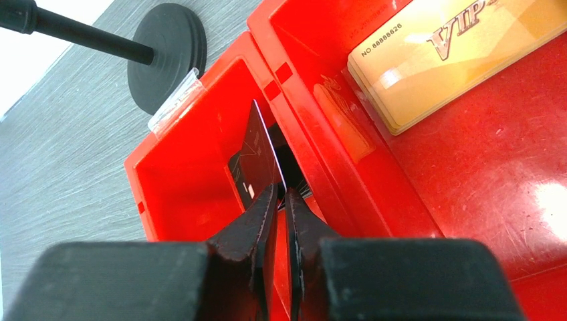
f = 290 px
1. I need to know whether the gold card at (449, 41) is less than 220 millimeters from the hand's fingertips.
yes
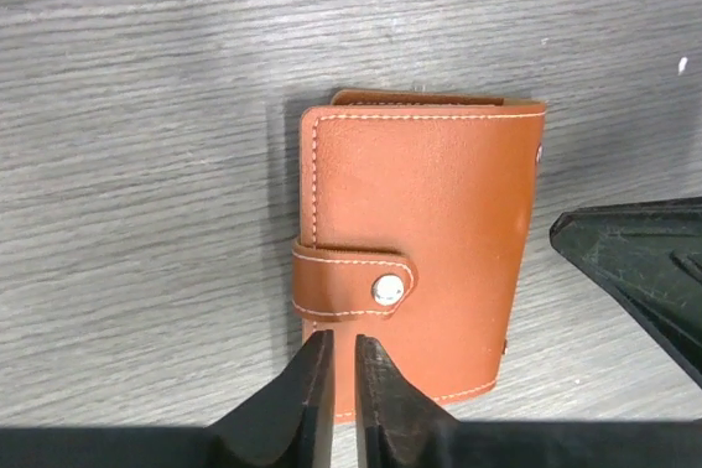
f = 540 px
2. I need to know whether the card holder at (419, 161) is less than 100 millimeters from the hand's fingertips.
yes
